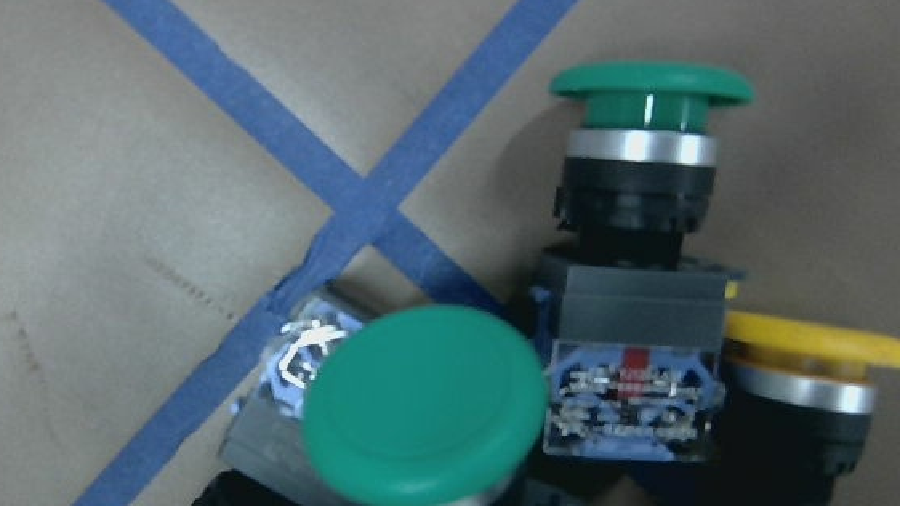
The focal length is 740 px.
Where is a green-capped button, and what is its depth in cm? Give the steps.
Location: (425, 409)
Endpoints: (305, 437), (541, 378)
Size in pixels = sqrt((541 - 305)^2 + (437 - 378)^2) = 243 px
Real size: about 3.7 cm
Distance from the camera = focal length * real size / size in pixels = 740 * 3.7 / 243 = 11.3 cm
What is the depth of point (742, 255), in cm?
17.4
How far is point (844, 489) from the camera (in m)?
0.182
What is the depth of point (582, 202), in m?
0.149
